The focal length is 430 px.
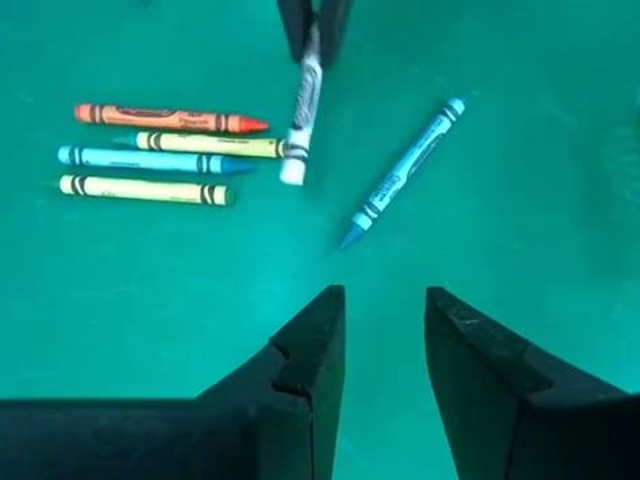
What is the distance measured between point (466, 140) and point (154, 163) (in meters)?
0.147

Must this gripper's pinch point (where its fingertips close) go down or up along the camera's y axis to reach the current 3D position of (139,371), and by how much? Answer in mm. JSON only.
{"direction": "down", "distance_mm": 39}

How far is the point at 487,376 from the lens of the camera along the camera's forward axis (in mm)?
69

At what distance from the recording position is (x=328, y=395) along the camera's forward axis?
7.2cm

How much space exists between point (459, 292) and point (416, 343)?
0.030 m

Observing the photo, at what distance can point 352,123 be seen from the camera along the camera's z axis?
209 mm

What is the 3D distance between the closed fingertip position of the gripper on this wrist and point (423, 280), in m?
0.088

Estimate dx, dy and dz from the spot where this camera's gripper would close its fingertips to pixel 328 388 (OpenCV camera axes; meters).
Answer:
(-0.018, 0.007, -0.036)

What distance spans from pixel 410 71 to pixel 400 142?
3.8 centimetres

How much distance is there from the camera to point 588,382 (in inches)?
2.39

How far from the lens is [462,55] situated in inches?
8.33

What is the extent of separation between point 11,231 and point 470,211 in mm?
213

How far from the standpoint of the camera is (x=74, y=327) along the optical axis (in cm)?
20.0

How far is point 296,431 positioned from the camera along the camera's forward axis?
0.047m

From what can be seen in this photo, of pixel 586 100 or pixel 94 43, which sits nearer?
pixel 586 100

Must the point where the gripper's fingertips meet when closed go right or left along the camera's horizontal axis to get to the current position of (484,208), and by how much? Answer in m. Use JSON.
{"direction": "right", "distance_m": 0.057}

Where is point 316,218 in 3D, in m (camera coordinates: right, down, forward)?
(-0.001, -0.010, 0.201)

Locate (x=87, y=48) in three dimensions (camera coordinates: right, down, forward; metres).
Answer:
(-0.117, -0.097, 0.228)

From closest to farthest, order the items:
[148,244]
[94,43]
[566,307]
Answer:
[566,307] < [148,244] < [94,43]

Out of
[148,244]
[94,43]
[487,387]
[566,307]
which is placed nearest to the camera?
[487,387]

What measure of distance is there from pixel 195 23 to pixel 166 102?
1.79 inches

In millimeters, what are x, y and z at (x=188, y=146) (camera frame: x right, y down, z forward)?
(-60, -44, 206)

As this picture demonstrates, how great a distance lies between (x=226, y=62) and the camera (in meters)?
0.220

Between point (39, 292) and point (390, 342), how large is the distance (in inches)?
6.26

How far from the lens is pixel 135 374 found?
0.637 ft

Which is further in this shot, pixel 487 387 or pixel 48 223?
pixel 48 223

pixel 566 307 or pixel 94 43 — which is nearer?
pixel 566 307
